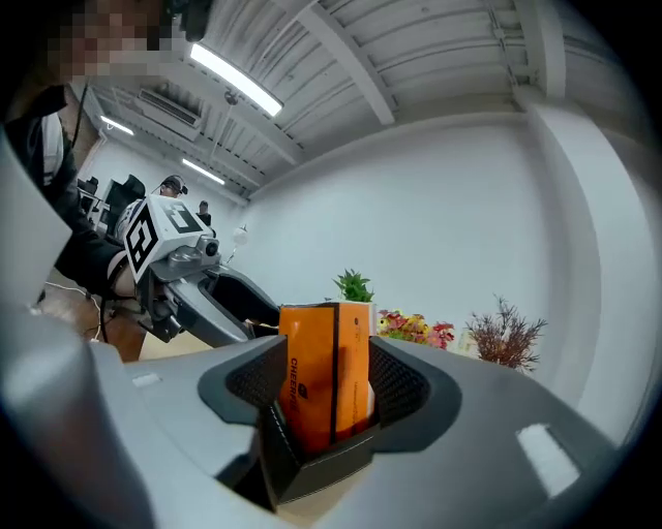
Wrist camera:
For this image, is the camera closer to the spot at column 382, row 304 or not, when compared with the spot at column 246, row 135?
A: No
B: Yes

B: Yes

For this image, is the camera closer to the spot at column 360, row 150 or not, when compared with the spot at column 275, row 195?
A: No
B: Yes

B: Yes

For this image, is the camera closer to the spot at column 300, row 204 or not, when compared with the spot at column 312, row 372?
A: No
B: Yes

A: No

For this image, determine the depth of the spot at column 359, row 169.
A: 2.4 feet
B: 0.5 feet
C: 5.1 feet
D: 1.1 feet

C: 5.1 feet

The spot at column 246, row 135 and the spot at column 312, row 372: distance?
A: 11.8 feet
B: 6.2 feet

A: 11.8 feet

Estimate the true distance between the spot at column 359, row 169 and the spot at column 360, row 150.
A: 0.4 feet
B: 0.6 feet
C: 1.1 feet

C: 1.1 feet

